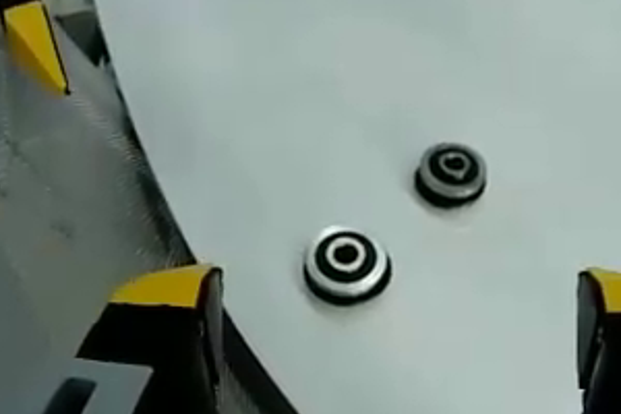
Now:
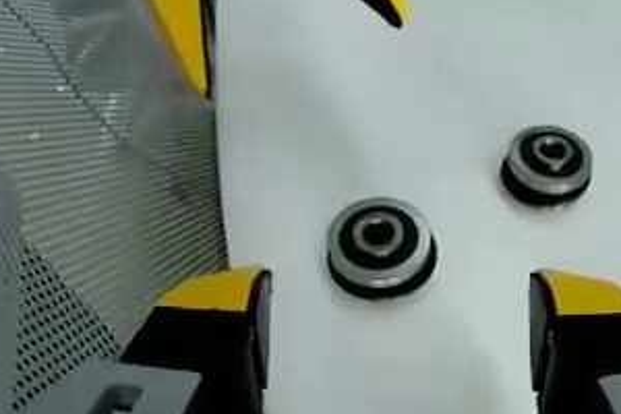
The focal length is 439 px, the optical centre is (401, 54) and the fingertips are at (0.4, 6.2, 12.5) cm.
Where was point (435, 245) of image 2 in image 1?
[389, 257]
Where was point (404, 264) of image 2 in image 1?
[369, 275]
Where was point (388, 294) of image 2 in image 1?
[359, 300]
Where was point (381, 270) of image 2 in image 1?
[352, 282]
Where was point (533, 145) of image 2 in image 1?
[438, 161]
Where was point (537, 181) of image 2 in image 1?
[446, 189]
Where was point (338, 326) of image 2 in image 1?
[322, 331]
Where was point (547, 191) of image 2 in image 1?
[455, 196]
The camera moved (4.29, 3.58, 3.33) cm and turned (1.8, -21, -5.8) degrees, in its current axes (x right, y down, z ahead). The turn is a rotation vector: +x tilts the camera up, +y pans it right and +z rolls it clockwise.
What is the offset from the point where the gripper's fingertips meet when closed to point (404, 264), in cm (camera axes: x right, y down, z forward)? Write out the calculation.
In image 1: (369, 275)
Lens distortion: noticeable, but triangulation still works here
With the camera's turn undone = (369, 275) rotated by (-1.8, 21, 5.8) degrees = (510, 304)
Shift in x = 510 - 404 = 106 px
Pixels from centre = 510 - 401 = 109 px
Depth = (focal length × move right - pixels from centre × move ahead) / shift = (439 × 4.29 - 109 × 3.33) / 106 = (1883.31 - 362.97) / 106 = 1520.34 / 106 = 14.3 cm
Right of the camera ≈ 0.1 cm
Down from the camera ≈ 7.4 cm
From the fingertips = (right, down, depth) - fingertips = (0.1, 7.4, 14.3) - (0.4, 6.2, 12.5) = (-0.3, 1.2, 1.8) cm
Between the fingers? no
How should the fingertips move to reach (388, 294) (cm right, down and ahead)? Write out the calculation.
In image 1: (359, 300)
Lens distortion: too large to triangulate
Depth by eye ≈ 14.7 cm
Right of the camera ≈ -0.5 cm
Down from the camera ≈ 9.0 cm
From the fingertips = (right, down, depth) - fingertips = (-0.5, 9.0, 14.7) - (0.4, 6.2, 12.5) = (-0.9, 2.8, 2.2) cm
Between the fingers? no
